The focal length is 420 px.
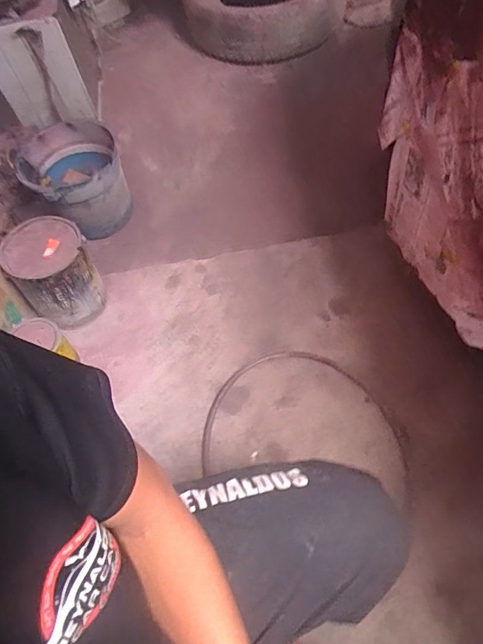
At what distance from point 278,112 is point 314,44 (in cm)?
23.2

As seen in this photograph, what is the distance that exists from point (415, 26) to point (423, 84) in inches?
3.95

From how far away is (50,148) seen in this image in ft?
3.51

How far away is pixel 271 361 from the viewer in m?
0.94

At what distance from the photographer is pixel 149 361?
912 millimetres

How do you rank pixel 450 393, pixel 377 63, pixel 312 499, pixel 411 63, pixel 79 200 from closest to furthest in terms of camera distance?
pixel 312 499, pixel 411 63, pixel 450 393, pixel 79 200, pixel 377 63

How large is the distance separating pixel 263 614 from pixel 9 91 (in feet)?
4.47

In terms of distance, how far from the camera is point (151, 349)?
36.41 inches

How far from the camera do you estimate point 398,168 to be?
956 mm

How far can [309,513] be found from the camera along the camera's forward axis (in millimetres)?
482

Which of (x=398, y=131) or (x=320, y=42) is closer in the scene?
(x=398, y=131)

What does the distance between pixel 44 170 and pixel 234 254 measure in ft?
1.72

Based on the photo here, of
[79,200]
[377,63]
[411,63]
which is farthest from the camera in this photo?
[377,63]

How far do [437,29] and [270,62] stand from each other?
842 mm

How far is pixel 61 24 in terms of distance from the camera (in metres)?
1.11

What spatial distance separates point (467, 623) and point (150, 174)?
51.54 inches

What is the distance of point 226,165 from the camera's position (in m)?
1.25

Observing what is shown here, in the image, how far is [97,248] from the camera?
3.784ft

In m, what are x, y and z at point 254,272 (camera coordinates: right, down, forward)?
(0.033, -0.126, 1.058)

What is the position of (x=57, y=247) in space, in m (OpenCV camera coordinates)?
(-0.366, -0.149, 0.833)

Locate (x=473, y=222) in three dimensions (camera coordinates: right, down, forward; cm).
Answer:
(40.8, -17.5, 73.9)

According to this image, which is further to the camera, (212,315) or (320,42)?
(320,42)

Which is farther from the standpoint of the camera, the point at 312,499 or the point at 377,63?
the point at 377,63
